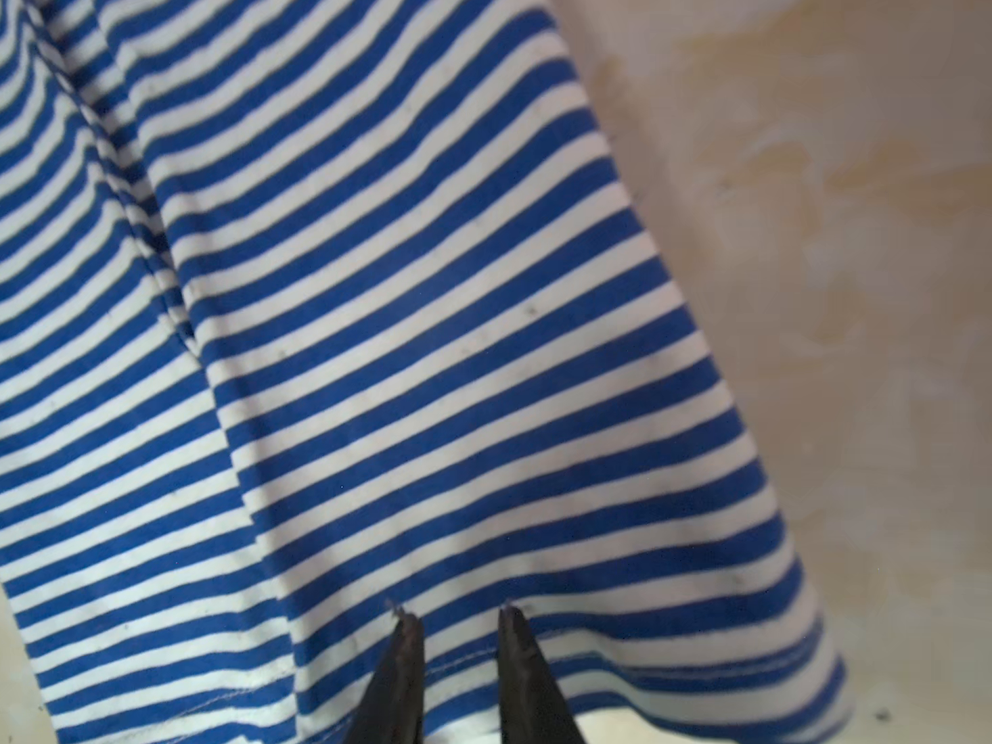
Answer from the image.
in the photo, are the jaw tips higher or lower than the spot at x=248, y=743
higher
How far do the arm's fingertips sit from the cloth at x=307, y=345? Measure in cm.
roughly 6.8 cm
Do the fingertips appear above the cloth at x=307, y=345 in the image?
no
